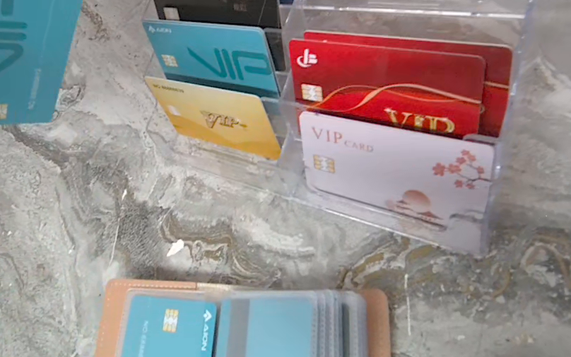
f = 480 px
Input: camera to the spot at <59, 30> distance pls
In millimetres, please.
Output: About 186 millimetres.
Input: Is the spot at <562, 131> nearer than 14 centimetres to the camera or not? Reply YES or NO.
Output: NO.
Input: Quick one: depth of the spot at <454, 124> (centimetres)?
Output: About 21.6 centimetres.
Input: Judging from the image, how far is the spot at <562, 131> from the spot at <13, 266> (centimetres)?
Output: About 35.5 centimetres.
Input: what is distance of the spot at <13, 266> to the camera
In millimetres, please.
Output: About 335 millimetres.
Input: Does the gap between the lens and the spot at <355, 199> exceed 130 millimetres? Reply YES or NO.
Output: YES.
